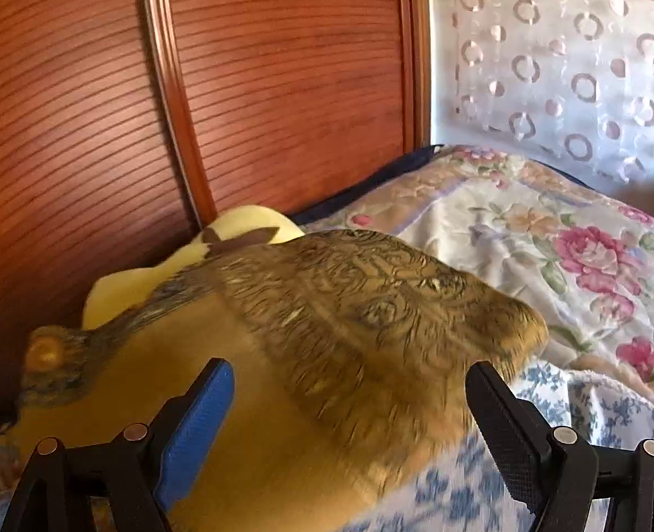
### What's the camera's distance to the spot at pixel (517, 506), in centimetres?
~11.9cm

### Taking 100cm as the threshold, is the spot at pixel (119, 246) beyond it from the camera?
no

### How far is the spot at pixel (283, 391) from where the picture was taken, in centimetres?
~13.6cm

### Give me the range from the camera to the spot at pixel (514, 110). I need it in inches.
~56.9in

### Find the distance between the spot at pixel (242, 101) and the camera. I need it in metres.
~0.609m

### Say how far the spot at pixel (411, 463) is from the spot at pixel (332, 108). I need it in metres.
~0.796m

